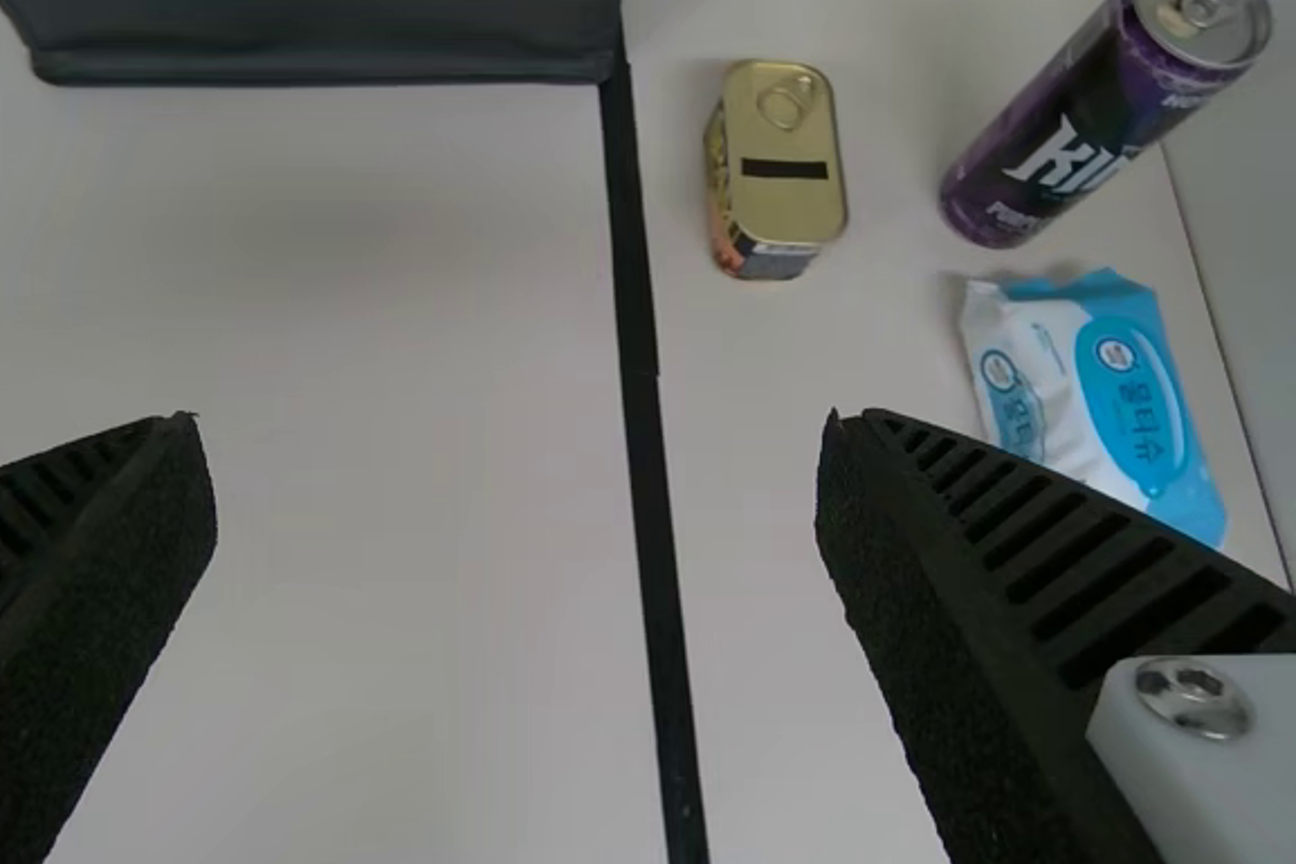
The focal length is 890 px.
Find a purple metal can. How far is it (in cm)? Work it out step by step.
Position in the image: (1083, 135)
Edges: (1054, 57), (1146, 149)
Apparent size = √((1146 − 1054)² + (149 − 57)²) = 130 px
Physical size ≈ 5.5 cm
Depth = focal length × physical size ÷ apparent size = 890 × 5.5 ÷ 130 = 37.7 cm
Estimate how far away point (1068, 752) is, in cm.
6.3
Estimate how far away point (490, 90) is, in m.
0.472
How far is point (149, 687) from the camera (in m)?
0.369
